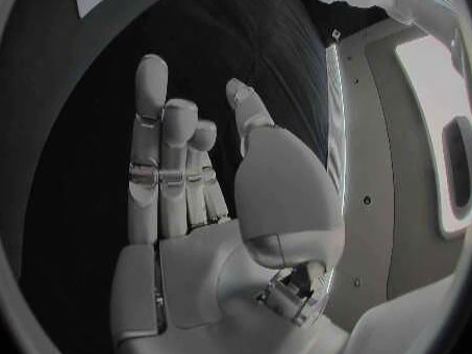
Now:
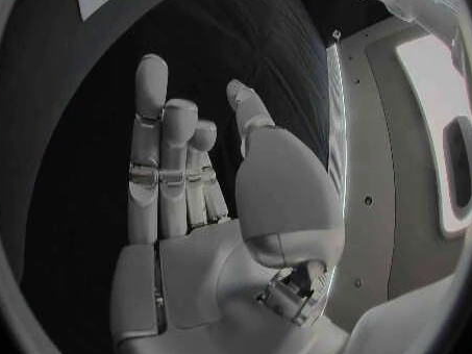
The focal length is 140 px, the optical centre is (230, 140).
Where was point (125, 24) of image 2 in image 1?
[124, 22]
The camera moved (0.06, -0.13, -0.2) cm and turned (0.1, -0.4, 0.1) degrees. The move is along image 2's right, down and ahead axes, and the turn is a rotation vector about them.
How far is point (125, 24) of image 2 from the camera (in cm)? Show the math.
In image 1: (124, 22)
Lens distortion: too large to triangulate
Estimated depth ≈ 20.4 cm
